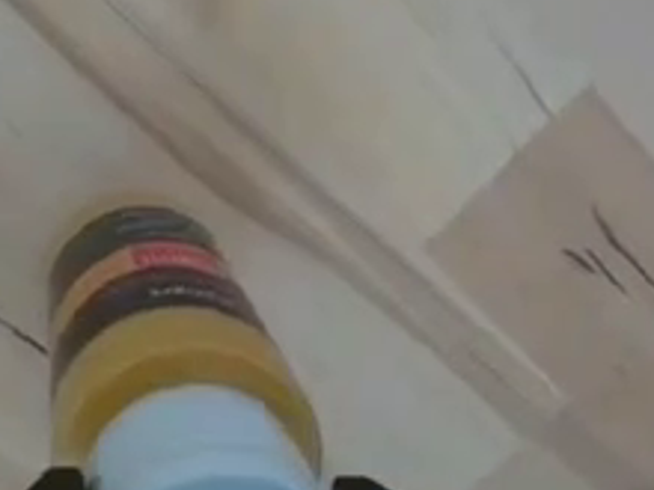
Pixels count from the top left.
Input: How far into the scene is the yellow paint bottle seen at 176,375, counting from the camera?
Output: roughly 0.115 m
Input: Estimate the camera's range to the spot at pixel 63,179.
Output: roughly 0.175 m
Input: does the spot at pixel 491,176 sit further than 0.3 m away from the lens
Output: no
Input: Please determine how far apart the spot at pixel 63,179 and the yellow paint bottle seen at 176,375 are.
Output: roughly 0.073 m
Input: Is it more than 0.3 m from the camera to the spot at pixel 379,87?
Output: no
